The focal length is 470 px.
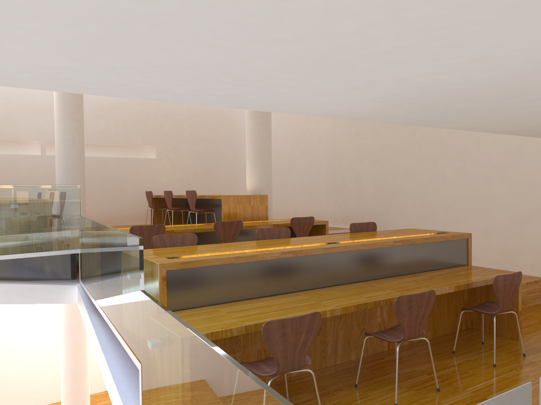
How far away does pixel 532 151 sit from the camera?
5.50m

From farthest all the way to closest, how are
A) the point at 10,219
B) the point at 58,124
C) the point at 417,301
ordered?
the point at 58,124 > the point at 10,219 > the point at 417,301

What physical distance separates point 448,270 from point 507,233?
1.97m

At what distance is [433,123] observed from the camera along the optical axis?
1.35m

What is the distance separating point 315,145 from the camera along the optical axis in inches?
351

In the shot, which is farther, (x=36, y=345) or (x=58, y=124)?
(x=36, y=345)

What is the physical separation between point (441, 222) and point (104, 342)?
15.4ft

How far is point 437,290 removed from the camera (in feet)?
11.6

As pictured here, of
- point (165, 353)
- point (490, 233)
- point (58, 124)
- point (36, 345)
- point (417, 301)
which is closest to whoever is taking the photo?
point (165, 353)

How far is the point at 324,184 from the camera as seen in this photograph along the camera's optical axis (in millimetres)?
8716

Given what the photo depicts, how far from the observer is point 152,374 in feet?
8.54

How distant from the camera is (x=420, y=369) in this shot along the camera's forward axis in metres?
3.52

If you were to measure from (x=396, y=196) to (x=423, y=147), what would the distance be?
883 mm

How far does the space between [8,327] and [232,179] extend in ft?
17.4

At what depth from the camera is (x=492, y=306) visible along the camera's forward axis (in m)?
3.91

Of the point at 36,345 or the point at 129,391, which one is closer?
the point at 129,391

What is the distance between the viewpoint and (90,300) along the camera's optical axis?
5074 mm

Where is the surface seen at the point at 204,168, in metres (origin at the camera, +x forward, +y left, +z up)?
(10.49, 1.47, 0.76)

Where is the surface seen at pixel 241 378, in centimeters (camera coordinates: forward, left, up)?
(155, 10, -59)

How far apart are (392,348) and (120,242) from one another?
94.4 inches

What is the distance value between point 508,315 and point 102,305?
143 inches

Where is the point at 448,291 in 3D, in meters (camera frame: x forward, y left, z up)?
(3.60, -1.37, -0.69)

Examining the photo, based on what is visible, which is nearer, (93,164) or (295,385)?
(295,385)
